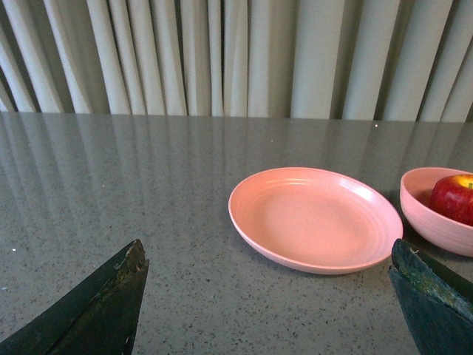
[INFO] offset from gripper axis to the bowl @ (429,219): 18 cm right, then 11 cm down.
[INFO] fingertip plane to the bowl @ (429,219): 16 cm.
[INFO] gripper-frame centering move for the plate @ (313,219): 9 cm right, then 15 cm down.
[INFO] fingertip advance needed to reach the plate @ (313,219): 21 cm.
